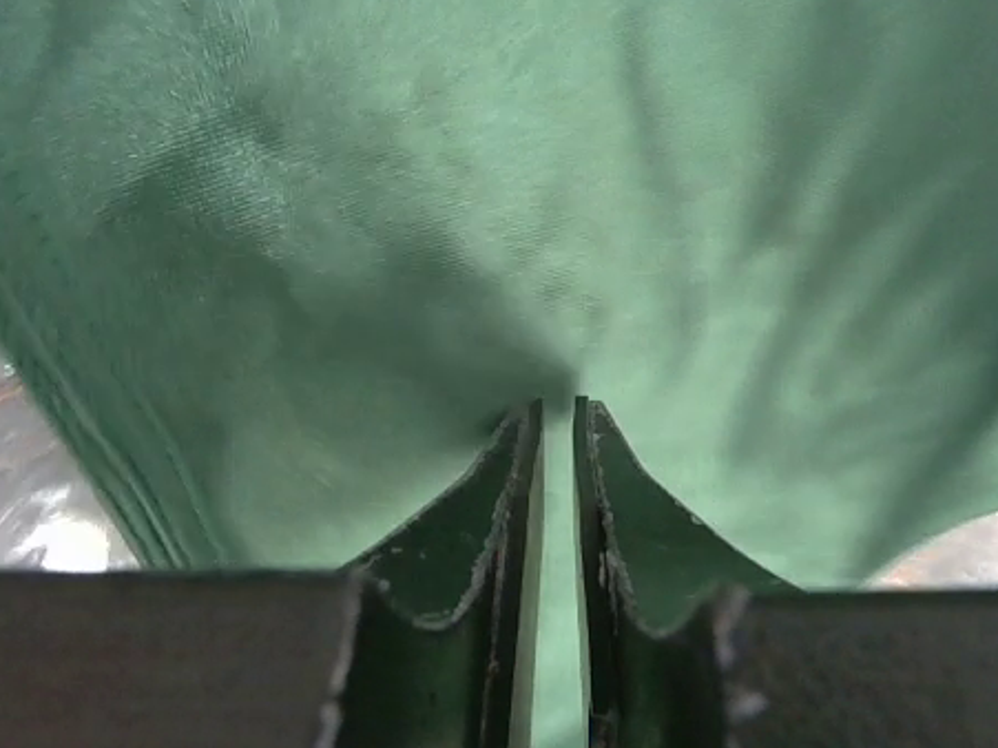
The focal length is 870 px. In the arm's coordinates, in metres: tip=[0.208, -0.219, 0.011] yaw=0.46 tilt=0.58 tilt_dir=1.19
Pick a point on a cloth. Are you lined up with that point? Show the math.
Cloth: at (335, 122)
Where the gripper would land: (546, 411)
Offset right in the picture: about -0.030 m
Offset up in the picture: about 0.056 m
Picture right, in the arm's axes = (cos(yaw), sin(yaw)) = (cos(0.46), sin(0.46)) = (0.896, 0.444)
Picture up, in the arm's axes = (-sin(yaw), cos(yaw)) = (-0.444, 0.896)
Move = offset right * picture right + offset up * picture up = -0.030 * (0.896, 0.444) + 0.056 * (-0.444, 0.896) = (-0.052, 0.037) m
Target = tip + move = (0.208, -0.219) + (-0.052, 0.037) = (0.156, -0.182) m
Length of the move = sqrt((-0.052)^2 + 0.037^2) = 0.064 m
Lined up (within 0.02 m)? 0.064 >= 0.02, so no
